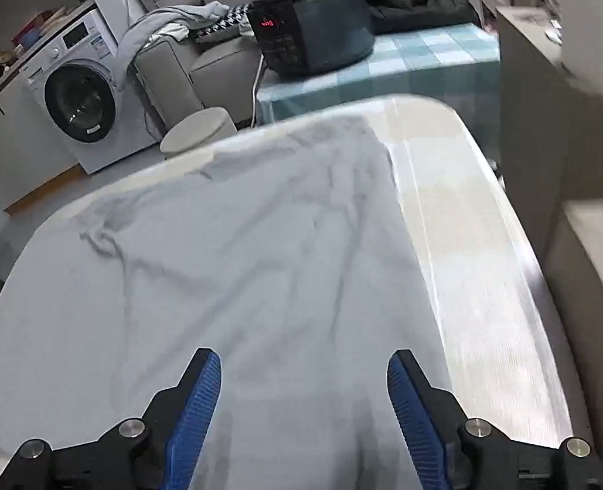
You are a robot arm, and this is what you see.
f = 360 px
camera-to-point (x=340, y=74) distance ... 0.757 metres
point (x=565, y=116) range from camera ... 0.289 metres
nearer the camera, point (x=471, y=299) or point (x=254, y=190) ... point (x=471, y=299)
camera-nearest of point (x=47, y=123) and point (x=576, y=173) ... point (x=576, y=173)
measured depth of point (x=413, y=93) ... 0.723 metres
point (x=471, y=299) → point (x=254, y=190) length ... 0.215 metres
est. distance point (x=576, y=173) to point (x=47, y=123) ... 2.482 metres
